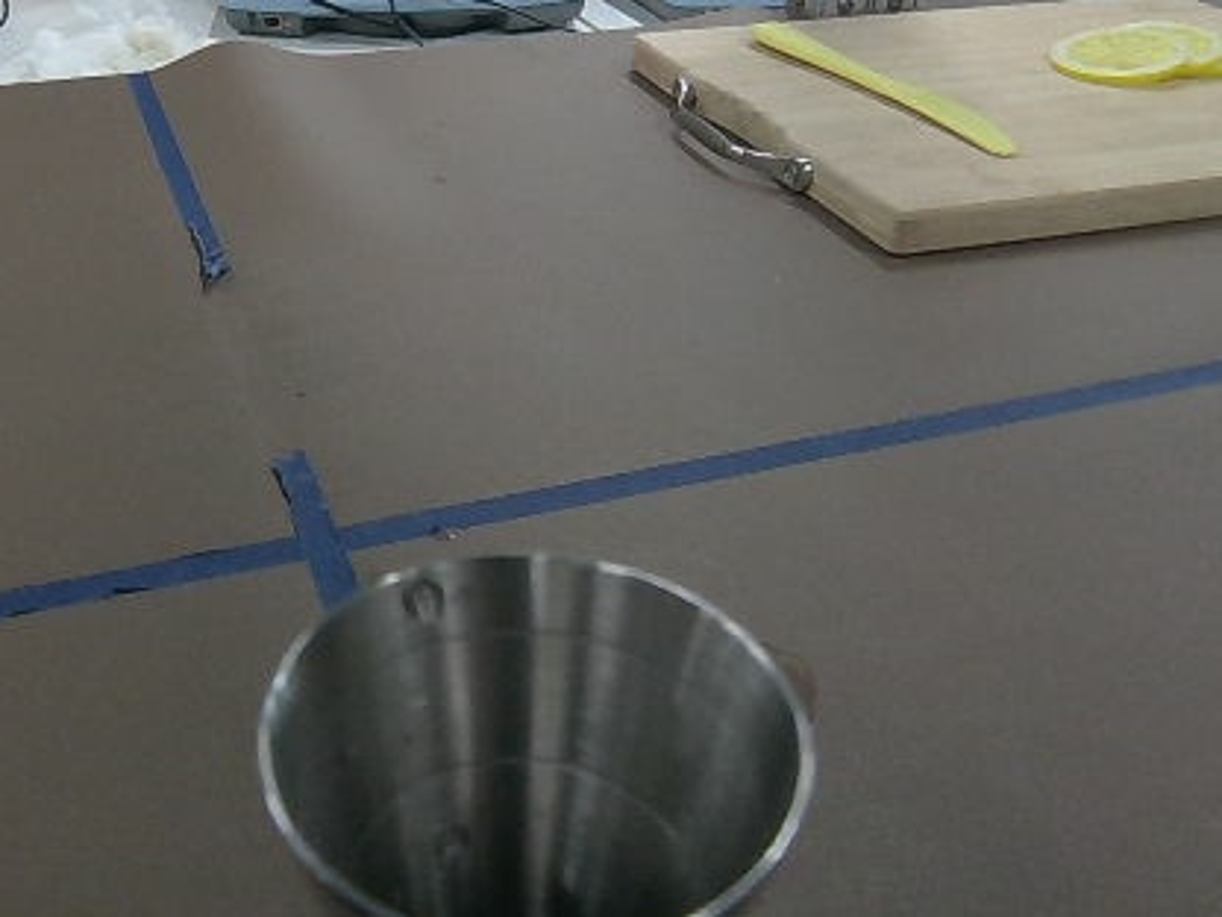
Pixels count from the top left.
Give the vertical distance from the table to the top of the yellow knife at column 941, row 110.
2.5cm
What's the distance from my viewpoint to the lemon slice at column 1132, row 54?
62.1cm
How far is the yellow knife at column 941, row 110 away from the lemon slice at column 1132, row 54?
12.5cm
